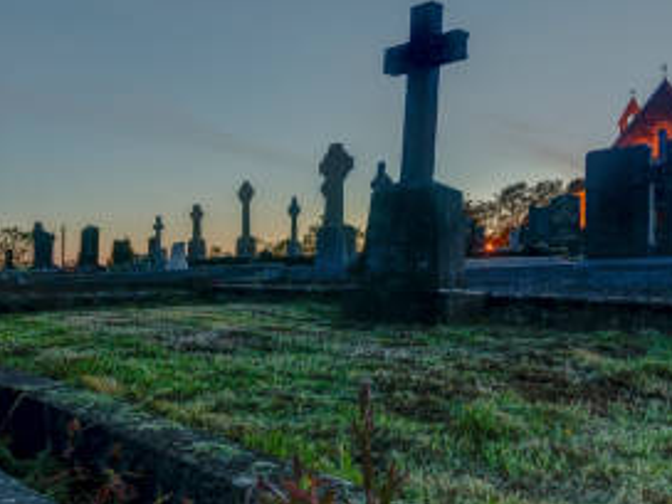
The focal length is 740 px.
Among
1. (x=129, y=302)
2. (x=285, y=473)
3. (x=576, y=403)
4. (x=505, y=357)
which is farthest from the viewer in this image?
(x=129, y=302)

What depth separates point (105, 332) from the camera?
563cm

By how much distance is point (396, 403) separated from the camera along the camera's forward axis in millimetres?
3111

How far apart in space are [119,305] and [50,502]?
6.97m

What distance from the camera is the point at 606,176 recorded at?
1250cm

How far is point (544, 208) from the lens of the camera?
2779 centimetres

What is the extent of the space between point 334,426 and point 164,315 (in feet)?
15.6

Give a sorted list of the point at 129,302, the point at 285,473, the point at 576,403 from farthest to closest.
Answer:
the point at 129,302
the point at 576,403
the point at 285,473

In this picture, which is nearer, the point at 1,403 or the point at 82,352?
the point at 1,403

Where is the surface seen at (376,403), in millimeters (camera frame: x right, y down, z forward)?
(172, 603, 3087)

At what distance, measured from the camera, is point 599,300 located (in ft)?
18.5

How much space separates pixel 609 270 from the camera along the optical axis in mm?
11369

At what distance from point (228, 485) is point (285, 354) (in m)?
2.55

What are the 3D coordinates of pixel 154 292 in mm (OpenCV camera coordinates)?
(-2221, 469, 9303)

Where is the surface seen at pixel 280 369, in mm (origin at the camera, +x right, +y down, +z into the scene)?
(-279, 589, 3920)

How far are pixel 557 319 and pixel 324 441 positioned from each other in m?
3.67

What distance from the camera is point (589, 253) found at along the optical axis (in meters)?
12.6

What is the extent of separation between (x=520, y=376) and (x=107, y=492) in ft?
7.01

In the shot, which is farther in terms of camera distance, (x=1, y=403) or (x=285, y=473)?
(x=1, y=403)

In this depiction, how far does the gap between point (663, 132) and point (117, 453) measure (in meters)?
36.4

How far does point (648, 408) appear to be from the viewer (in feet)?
10.1

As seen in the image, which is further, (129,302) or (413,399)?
(129,302)

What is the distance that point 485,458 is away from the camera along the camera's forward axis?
2376mm
